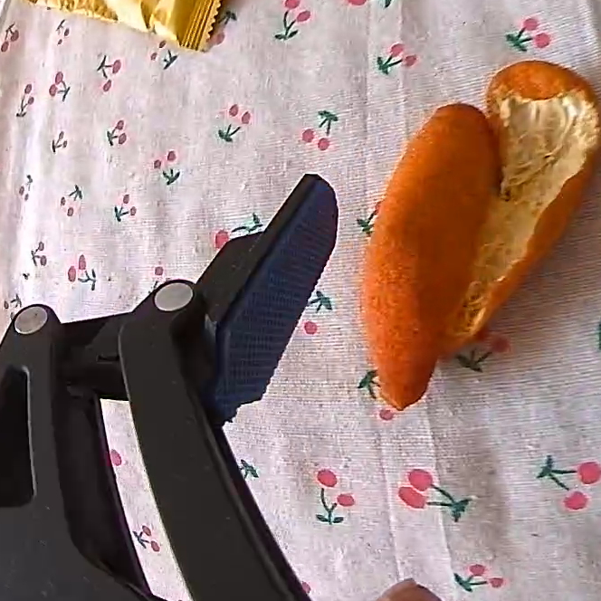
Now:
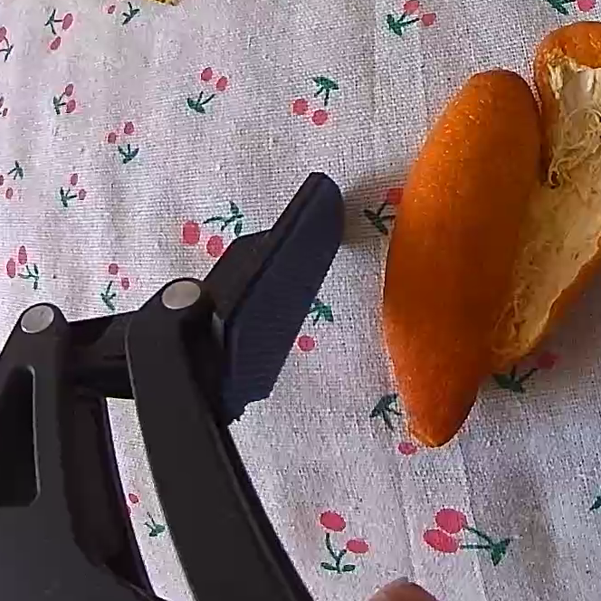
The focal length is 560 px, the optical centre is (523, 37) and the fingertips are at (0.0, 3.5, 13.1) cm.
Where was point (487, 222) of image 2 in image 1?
[443, 228]
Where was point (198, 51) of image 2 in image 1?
[226, 90]
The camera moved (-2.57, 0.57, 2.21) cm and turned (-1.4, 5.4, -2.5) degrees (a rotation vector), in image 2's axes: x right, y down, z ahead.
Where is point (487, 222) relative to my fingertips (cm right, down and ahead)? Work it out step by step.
In image 1: (443, 228)
Lens distortion: small
With the camera's turn undone = (443, 228) rotated by (1.4, -5.4, 2.5) degrees = (381, 211)
Parallax in x = 381 - 487 = -106 px
Pixels from centre = 381 - 523 = -142 px
Depth = (focal length * move right - pixels from centre * move ahead) / parallax = (560 * (-2.57) - (-142) * 2.21) / (-106) = (-1439.2 - (-313.82)) / (-106) = -1125.38 / (-106) = 10.6 cm
Right of the camera ~ -0.7 cm
Down from the camera ~ 3.7 cm
From the fingertips = (right, down, depth) - fingertips = (-0.7, 3.7, 10.6) - (0.0, 3.5, 13.1) = (-0.7, 0.2, -2.5) cm
Would closing now pinch that exact spot? yes
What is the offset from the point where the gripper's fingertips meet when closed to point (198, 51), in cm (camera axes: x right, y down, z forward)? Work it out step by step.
In image 1: (226, 90)
Lens distortion: large, but it mostly cancels out here
With the camera's turn undone = (226, 90) rotated by (1.4, -5.4, 2.5) degrees = (153, 64)
Parallax in x = 153 - 198 = -45 px
Pixels from centre = 153 - 523 = -370 px
Depth = (focal length * move right - pixels from centre * move ahead) / parallax = (560 * (-2.57) - (-370) * 2.21) / (-45) = (-1439.2 - (-817.7)) / (-45) = -621.5 / (-45) = 13.8 cm
Right of the camera ~ -9.1 cm
Down from the camera ~ 0.4 cm
From the fingertips = (right, down, depth) - fingertips = (-9.1, 0.4, 13.8) - (0.0, 3.5, 13.1) = (-9.1, -3.1, 0.7) cm
Would closing now pinch that exact spot? no
